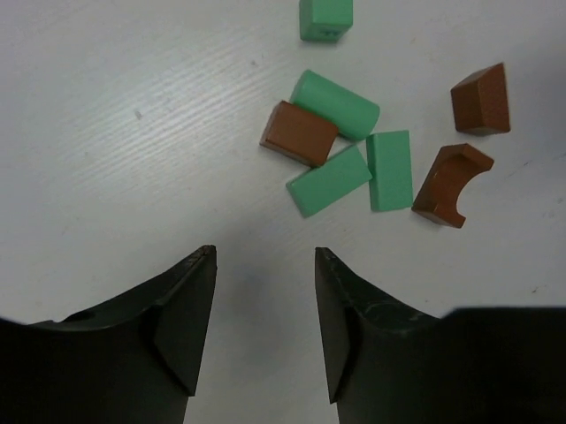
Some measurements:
Query: If I tell you to grab whichever is farther right in the image, which do you take, the brown arch at pixel 451,184 or the brown block at pixel 299,132?
Result: the brown arch
Query: Reading the image line by line, starting at the top like a page of text, which of the green cube at pixel 325,18 or the brown arch at pixel 451,184 comes earlier?
Result: the green cube
